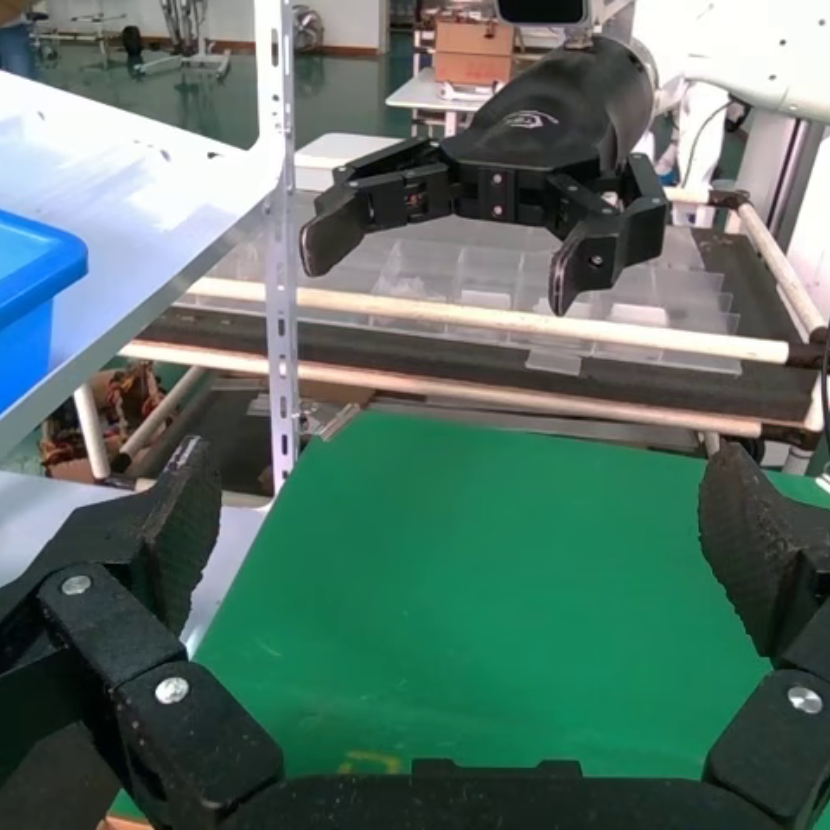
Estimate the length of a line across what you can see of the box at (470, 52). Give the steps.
Real size ≈ 32.3 cm
Edges: (436, 52), (512, 54)
Size in the image = √((512 − 436)² + (54 − 52)²) = 76 px
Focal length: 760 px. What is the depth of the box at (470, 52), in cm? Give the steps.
Depth = focal length × real size ÷ size in the image = 760 × 32.3 ÷ 76 = 323.0 cm
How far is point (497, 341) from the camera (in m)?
1.013
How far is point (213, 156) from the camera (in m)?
0.594
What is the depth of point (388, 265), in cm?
112.8
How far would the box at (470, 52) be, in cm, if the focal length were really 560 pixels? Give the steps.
Depth = focal length × real size ÷ size in the image = 560 × 32.3 ÷ 76 = 238.0 cm
